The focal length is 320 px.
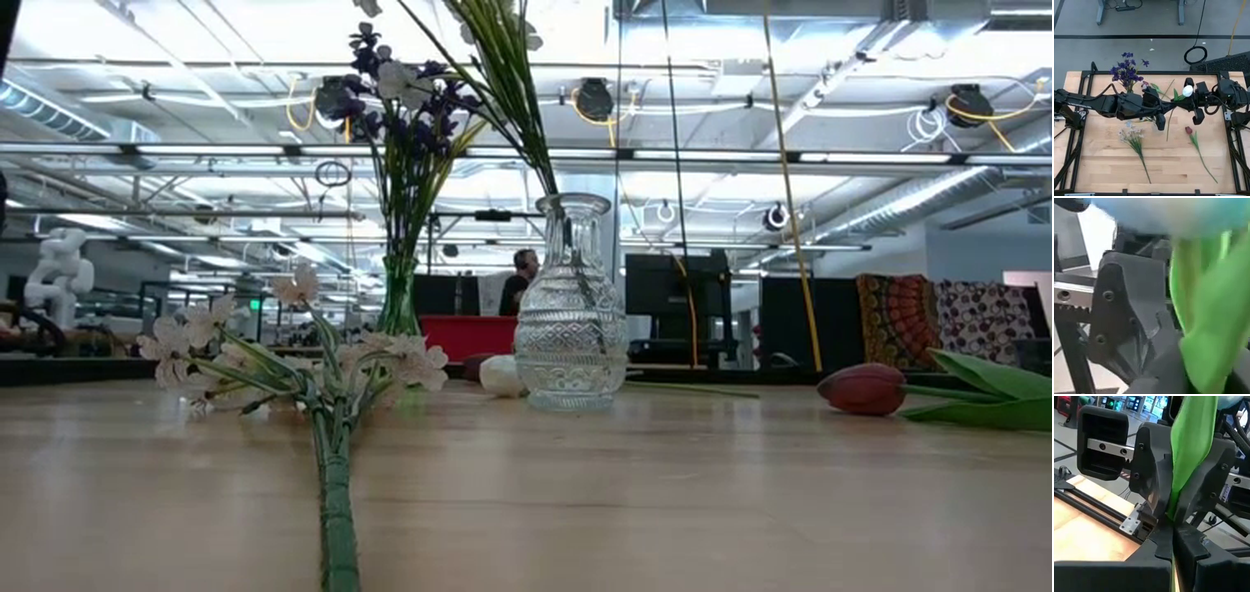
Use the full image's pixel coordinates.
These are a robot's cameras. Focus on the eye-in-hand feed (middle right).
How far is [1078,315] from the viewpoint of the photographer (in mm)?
165

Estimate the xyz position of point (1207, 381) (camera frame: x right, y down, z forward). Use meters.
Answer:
(0.013, 0.020, 0.074)

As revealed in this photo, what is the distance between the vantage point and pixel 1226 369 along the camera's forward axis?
72mm

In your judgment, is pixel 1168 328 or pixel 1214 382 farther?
pixel 1168 328

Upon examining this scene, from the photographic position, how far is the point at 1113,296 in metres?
0.14

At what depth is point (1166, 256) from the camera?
5.82 inches

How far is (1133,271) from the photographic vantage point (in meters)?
0.14

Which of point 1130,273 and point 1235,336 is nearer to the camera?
point 1235,336

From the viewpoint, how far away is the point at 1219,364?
2.80 inches

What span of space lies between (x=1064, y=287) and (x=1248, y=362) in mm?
104

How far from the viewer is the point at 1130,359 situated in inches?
5.72

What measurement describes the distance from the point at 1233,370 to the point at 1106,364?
90 mm

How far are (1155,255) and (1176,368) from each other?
8.4 centimetres

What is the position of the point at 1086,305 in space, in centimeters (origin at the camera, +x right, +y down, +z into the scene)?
(-3.2, 0.5, 16.1)

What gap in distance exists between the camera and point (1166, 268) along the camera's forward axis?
14.0 centimetres

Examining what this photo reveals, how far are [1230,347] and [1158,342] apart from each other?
0.05 metres
